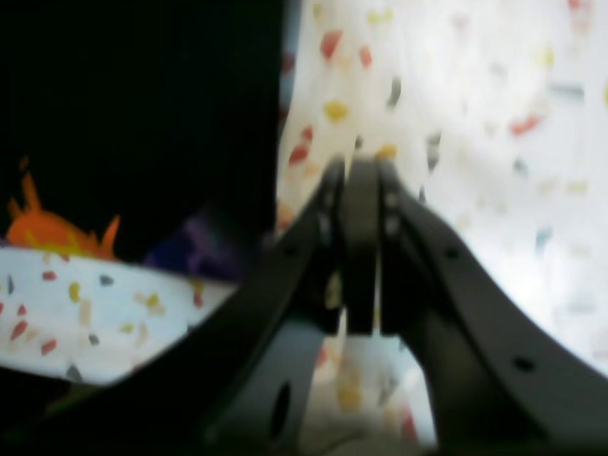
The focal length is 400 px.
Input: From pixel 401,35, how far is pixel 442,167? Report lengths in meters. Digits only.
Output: 0.066
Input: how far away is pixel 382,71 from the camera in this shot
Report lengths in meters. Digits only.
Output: 0.189
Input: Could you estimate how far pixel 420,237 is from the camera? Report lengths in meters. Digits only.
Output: 0.084
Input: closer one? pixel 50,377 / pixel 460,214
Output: pixel 460,214
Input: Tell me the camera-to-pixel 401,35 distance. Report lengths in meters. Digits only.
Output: 0.184
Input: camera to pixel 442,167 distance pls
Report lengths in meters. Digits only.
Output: 0.185
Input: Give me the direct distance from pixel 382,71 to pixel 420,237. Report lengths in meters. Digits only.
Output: 0.132
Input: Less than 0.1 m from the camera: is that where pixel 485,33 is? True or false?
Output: false
